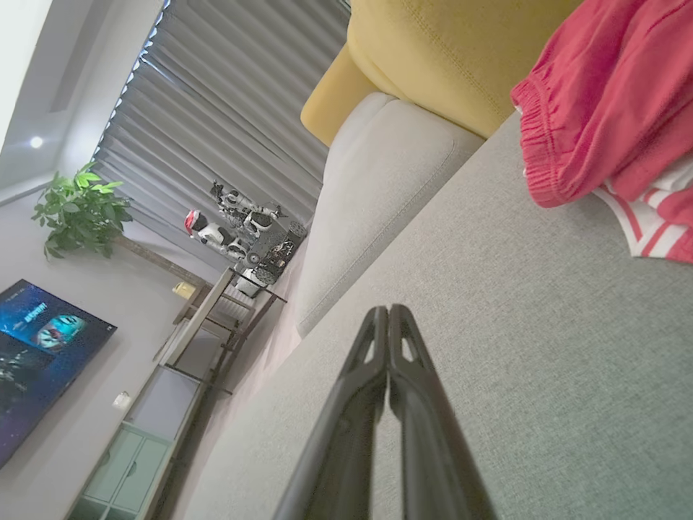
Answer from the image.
Tell me the distance between the screen at (x=2, y=368) and the plant at (x=79, y=212).
1. 1.39 m 2. 0.78 m
=> 1. 1.39 m
How far is the plant at (x=79, y=212) from where the picture was taken?
1. 6.05 m 2. 3.15 m 3. 11.59 m
=> 2. 3.15 m
Camera-wise, the surface at (x=251, y=82) or the surface at (x=266, y=359), which is closer?
1. the surface at (x=266, y=359) 2. the surface at (x=251, y=82)
=> 1. the surface at (x=266, y=359)
How far is the screen at (x=2, y=368) from where the picture was taken?
1. 0.84 m 2. 2.24 m 3. 3.65 m 4. 1.37 m
=> 2. 2.24 m
Estimate how far from the lens the surface at (x=271, y=35) is.
1. 3.42 m 2. 1.35 m 3. 5.44 m 4. 2.15 m
=> 1. 3.42 m
Straight-line distance, the surface at (x=510, y=219) to the surface at (x=251, y=82)?
1. 3.84 m 2. 5.80 m
=> 1. 3.84 m
Guess how far the surface at (x=588, y=295) is from the lens.
1. 0.29 m 2. 0.18 m
=> 2. 0.18 m
Give the 3D distance separating the surface at (x=588, y=295) and the surface at (x=211, y=426).
1. 1.21 m 2. 2.59 m
=> 2. 2.59 m
